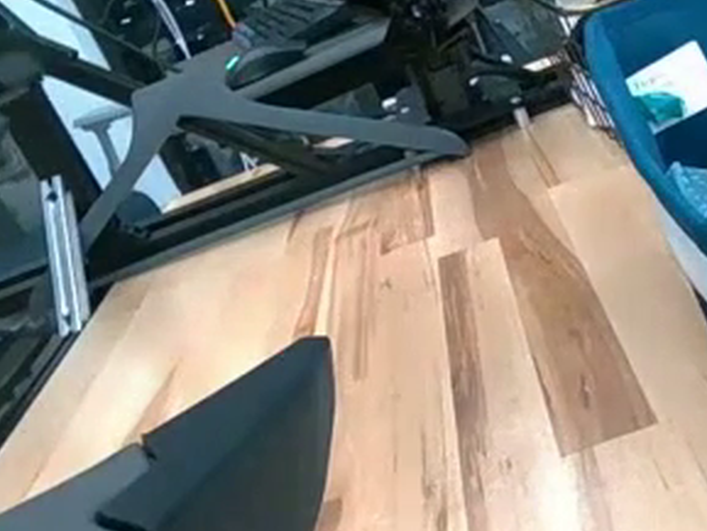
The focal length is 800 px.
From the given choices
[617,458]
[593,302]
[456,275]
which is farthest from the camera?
[456,275]

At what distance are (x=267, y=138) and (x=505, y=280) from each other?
33.6 centimetres

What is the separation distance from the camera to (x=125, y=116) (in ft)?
2.567

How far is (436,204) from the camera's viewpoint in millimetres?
635

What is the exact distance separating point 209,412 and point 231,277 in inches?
23.92

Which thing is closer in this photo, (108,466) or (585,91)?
(108,466)

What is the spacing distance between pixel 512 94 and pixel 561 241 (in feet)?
0.918

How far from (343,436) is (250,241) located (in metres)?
0.361

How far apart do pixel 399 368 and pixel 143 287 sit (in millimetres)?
378

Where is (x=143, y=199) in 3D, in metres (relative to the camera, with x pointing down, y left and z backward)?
(-0.068, 0.207, -0.837)

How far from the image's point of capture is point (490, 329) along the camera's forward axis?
443 millimetres

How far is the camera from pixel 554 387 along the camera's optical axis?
0.374 m

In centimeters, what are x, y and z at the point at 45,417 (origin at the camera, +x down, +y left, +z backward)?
(10.5, 21.1, -59.5)

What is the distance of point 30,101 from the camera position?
29.19 inches

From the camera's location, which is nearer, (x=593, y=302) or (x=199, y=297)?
(x=593, y=302)

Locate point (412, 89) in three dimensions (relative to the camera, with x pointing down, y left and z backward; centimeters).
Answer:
(-18.7, -6.5, -83.4)

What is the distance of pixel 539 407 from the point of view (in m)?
0.366

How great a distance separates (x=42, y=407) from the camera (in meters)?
0.610

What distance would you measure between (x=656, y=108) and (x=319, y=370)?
37.1 cm

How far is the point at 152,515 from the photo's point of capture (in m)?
0.064

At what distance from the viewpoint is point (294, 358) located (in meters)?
0.099

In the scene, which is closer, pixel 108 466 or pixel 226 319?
pixel 108 466

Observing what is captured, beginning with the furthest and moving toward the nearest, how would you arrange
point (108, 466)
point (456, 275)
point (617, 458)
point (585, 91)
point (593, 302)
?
point (585, 91) > point (456, 275) > point (593, 302) > point (617, 458) > point (108, 466)
